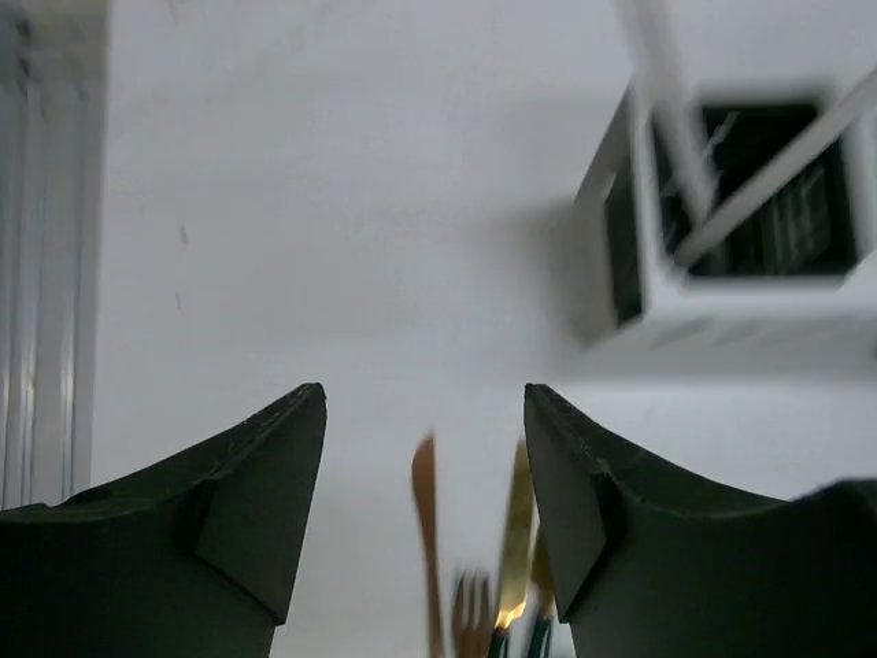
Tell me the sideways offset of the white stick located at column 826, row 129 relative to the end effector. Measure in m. right 0.166 m
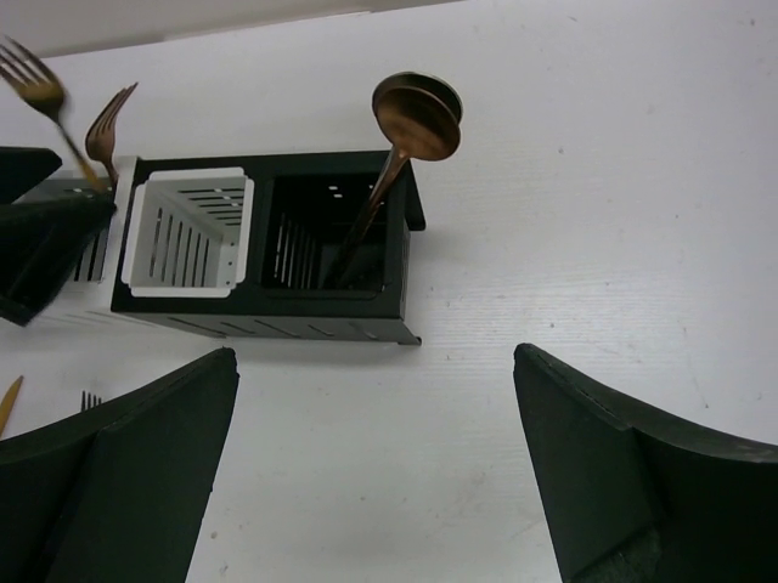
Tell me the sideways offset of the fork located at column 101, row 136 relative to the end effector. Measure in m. left 0.175 m
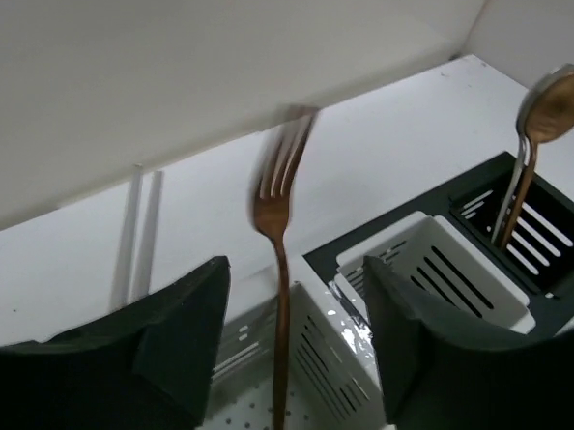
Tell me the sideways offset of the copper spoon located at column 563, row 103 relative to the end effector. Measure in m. right 0.171 m
